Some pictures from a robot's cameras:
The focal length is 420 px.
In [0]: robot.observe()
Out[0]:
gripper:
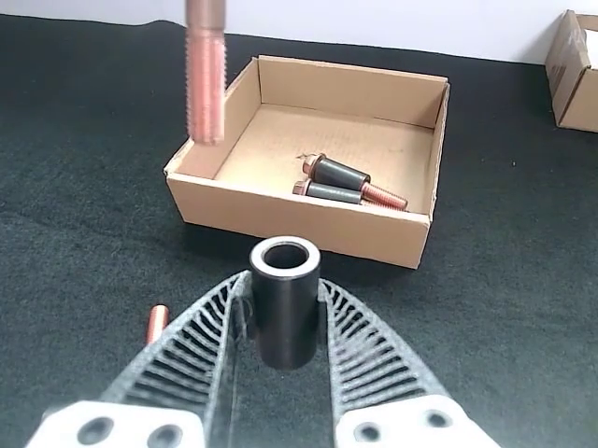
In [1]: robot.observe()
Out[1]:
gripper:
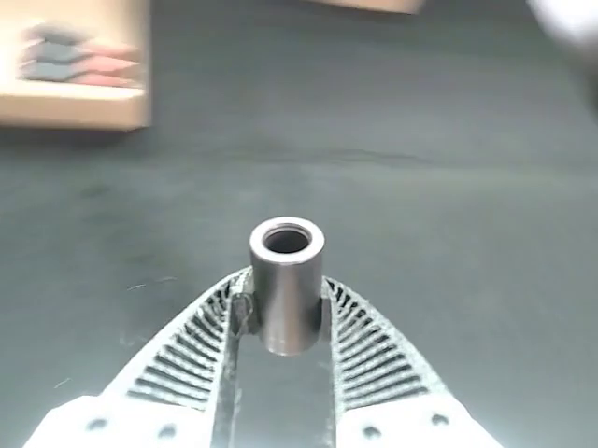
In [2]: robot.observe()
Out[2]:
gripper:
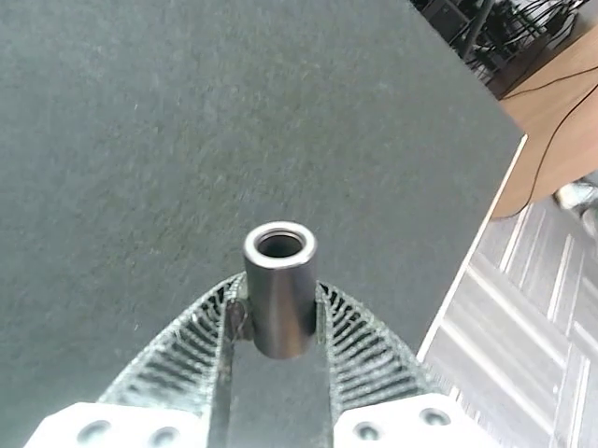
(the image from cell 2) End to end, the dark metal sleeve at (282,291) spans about 4 cm.
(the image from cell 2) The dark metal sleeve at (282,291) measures 2 cm across.
